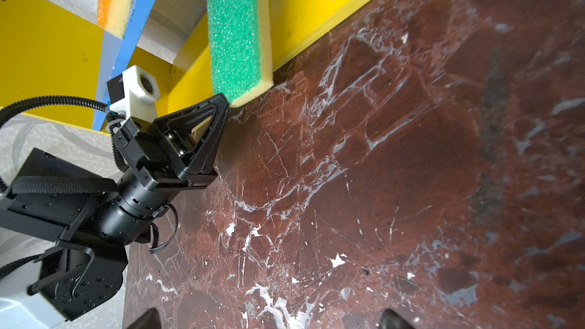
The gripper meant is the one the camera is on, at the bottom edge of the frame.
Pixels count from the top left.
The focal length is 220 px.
Relative to the jaws, the side-to-side position of the sponge at (x=239, y=27) is 2.9 cm left.
From the lens, the marble at (x=396, y=193) is about 15.4 cm away.
The lateral offset of the marble at (x=396, y=193) from the gripper fingertips is 9.0 cm right.
According to the wrist camera, the marble at (x=396, y=193) sits relative to the claw's center line at 2.0 cm up.
